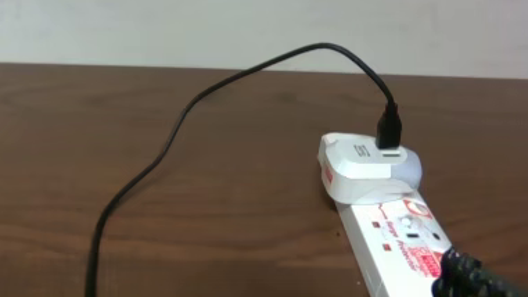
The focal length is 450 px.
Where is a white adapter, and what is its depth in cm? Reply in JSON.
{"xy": [399, 243], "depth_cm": 30.5}
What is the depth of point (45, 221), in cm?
35.7
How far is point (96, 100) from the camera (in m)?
0.535
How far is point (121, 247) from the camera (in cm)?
33.4
